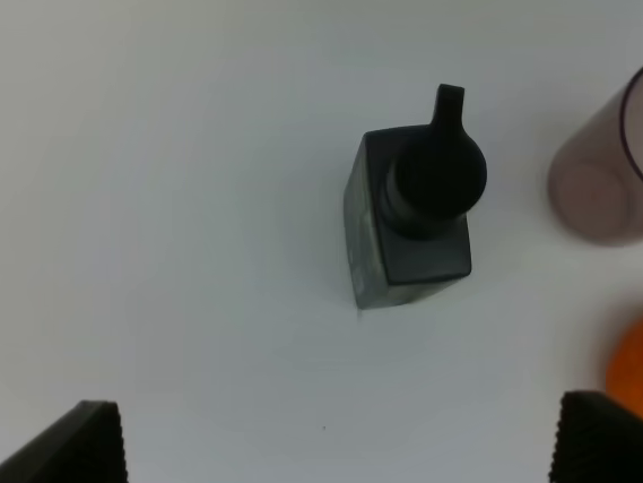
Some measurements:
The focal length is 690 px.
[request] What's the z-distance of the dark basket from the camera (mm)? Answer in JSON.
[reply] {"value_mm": null}
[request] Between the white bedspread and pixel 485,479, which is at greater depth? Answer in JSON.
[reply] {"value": null}
